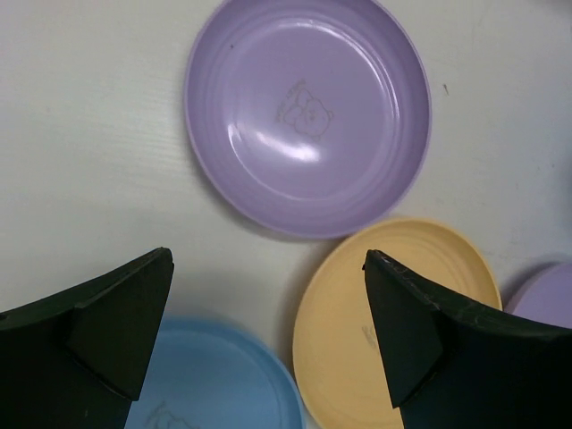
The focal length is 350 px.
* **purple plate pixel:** 308,116
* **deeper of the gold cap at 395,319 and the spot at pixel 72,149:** Not found
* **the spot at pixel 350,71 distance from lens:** 11.7 inches
